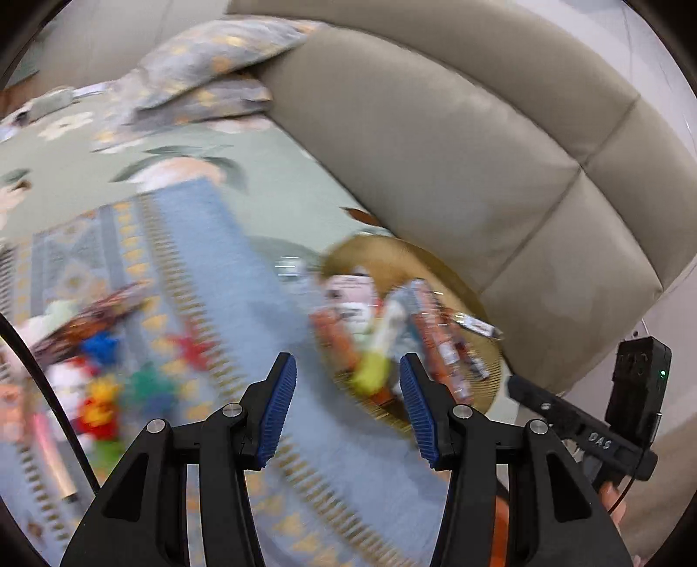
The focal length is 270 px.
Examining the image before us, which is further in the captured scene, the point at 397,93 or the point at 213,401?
the point at 397,93

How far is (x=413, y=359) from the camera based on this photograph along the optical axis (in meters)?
0.11

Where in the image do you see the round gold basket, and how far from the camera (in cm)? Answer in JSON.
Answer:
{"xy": [492, 384], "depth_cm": 28.6}

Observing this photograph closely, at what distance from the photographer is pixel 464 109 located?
351 millimetres

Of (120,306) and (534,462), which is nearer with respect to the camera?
(534,462)

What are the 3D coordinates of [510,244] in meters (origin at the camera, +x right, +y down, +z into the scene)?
(0.274, -0.076, 0.379)

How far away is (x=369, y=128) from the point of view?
45.3 cm

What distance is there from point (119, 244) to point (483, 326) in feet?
1.64

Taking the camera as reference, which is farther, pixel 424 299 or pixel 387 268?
pixel 387 268

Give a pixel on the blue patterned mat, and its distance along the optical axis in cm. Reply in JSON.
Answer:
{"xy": [227, 261], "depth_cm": 31.2}

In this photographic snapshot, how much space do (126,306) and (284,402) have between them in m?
0.23

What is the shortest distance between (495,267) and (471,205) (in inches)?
4.41

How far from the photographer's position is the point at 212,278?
29.1cm

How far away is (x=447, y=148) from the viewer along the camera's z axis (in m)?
0.39

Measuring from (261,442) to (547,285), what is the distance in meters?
0.46

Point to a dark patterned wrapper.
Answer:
[87,322]

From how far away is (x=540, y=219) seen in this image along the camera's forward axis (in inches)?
13.50

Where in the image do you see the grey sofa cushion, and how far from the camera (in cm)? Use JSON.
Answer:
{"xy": [435, 144], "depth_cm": 39.5}

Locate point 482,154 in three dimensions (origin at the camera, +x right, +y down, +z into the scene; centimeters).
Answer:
(22.6, -22.5, 35.7)

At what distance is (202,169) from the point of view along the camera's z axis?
39.9 cm

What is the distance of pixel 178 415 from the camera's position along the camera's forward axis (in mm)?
190
